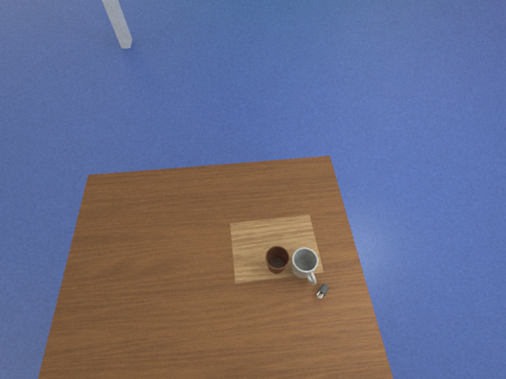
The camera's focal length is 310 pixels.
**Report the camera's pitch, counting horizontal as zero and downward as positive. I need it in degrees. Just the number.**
58

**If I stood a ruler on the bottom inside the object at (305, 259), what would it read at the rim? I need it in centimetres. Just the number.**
8

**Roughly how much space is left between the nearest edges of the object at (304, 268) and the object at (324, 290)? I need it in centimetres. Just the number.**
2

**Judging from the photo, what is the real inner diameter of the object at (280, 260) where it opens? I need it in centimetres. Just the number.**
7

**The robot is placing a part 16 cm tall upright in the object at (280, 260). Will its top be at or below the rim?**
No.

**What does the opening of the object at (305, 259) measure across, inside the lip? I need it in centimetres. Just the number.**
7

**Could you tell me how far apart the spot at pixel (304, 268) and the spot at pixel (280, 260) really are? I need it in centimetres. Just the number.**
8

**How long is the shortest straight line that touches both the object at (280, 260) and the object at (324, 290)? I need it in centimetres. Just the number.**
12

